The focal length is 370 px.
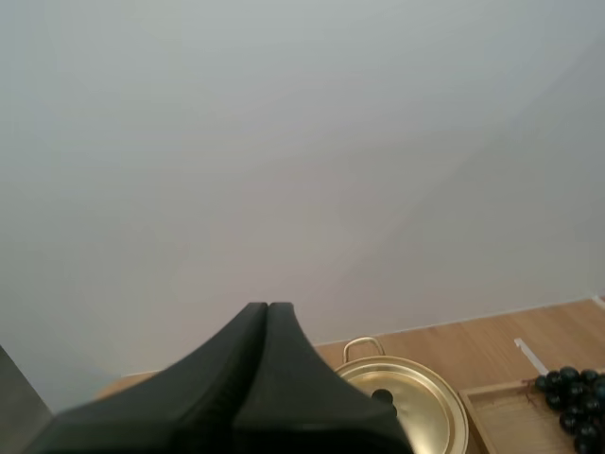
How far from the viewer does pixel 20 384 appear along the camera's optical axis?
0.647 m

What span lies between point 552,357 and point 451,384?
154mm

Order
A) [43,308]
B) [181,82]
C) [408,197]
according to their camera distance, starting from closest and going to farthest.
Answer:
[181,82] < [408,197] < [43,308]

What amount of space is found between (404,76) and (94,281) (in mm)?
512

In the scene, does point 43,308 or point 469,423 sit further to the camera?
point 43,308

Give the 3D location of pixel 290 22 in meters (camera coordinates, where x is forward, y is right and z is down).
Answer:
(0.409, -0.021, -0.228)

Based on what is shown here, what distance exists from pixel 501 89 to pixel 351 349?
1.421 ft

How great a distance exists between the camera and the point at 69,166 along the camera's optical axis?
1.508 feet

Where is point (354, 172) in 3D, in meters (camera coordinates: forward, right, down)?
(0.492, 0.060, -0.071)

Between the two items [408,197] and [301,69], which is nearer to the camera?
[301,69]

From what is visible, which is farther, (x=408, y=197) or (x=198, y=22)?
(x=408, y=197)

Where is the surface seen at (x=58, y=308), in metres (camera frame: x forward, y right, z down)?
(0.550, -0.380, 0.125)

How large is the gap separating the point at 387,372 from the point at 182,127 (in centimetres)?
39.4

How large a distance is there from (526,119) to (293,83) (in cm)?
30.6

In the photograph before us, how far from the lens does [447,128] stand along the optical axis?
1.556 feet

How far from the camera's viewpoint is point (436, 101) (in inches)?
18.08

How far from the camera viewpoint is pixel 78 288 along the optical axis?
53.7 cm

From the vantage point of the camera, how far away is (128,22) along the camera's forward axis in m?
0.396

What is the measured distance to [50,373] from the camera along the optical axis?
604 mm

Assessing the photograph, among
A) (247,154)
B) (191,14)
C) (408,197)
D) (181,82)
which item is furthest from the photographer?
(408,197)

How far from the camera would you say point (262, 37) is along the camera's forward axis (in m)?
0.413

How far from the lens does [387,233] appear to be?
0.533 meters

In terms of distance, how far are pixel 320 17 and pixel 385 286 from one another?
38.0 cm
